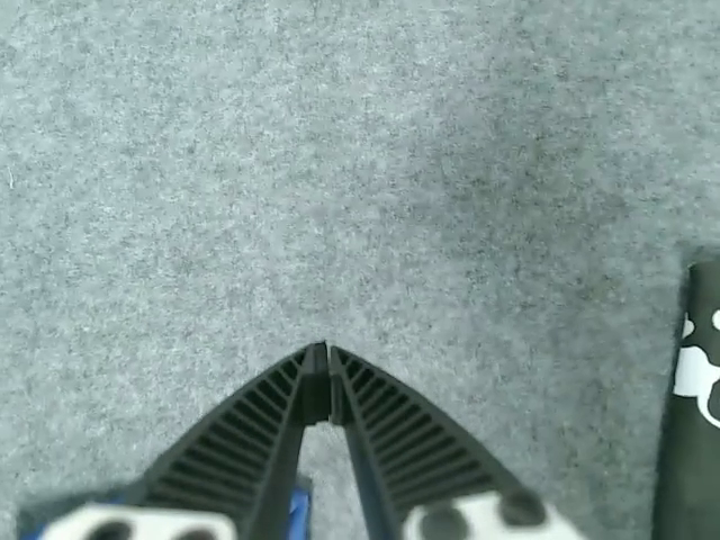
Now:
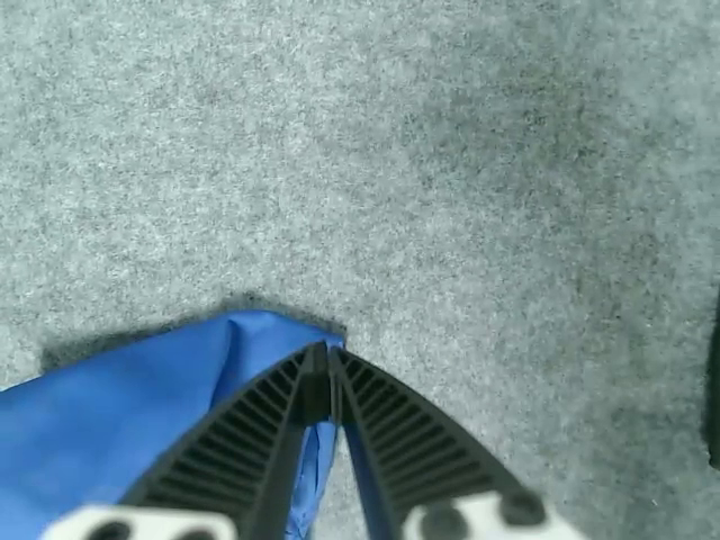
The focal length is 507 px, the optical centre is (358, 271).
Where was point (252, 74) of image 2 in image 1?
[225, 244]
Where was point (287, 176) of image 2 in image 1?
[256, 333]
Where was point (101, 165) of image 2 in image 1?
[86, 329]
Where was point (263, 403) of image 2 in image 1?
on the gripper
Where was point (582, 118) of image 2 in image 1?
[522, 273]
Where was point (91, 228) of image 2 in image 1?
[73, 388]
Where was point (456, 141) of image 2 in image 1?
[410, 296]
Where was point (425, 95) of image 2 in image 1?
[380, 257]
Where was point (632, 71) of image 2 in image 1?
[564, 231]
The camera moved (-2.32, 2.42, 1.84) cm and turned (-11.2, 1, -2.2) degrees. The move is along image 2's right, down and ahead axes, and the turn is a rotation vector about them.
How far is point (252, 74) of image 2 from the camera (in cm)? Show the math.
In image 1: (225, 244)
Lens distortion: small
Corrected for the turn = (225, 244) rotated by (11.2, -1, 2.2) degrees = (214, 136)
Disparity in y = 136 - 74 = 62 px
Pixels from centre = 136 - 271 = -135 px
Depth = (focal length · move down - pixels from centre · move ahead) / disparity = (507 · 2.42 - (-135) · 1.84) / 62 = (1226.94 - (-248.4)) / 62 = 1475.34 / 62 = 23.8 cm
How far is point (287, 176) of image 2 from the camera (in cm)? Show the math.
In image 1: (256, 333)
Lens distortion: small
Corrected for the turn = (256, 333) rotated by (11.2, -1, 2.2) degrees = (247, 229)
Disparity in y = 229 - 176 = 53 px
Pixels from centre = 229 - 271 = -42 px
Depth = (focal length · move down - pixels from centre · move ahead) / disparity = (507 · 2.42 - (-42) · 1.84) / 53 = (1226.94 - (-77.28)) / 53 = 1304.22 / 53 = 24.6 cm
